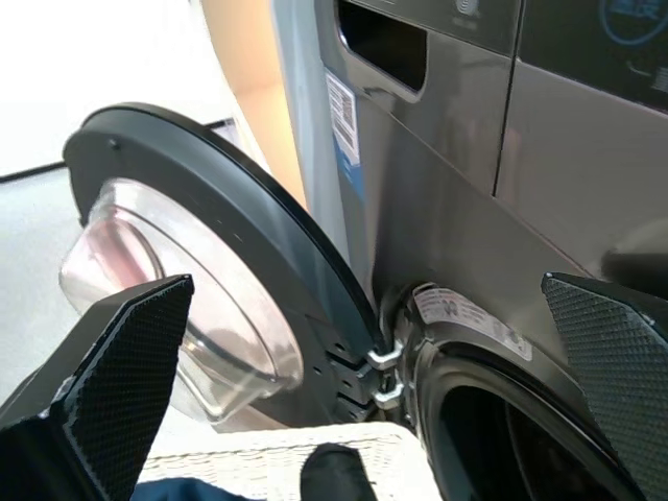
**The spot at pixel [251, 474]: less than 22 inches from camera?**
yes

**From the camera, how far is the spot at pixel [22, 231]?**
Its depth is about 143.7 centimetres.

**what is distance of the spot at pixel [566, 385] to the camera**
Its depth is about 14.7 centimetres.

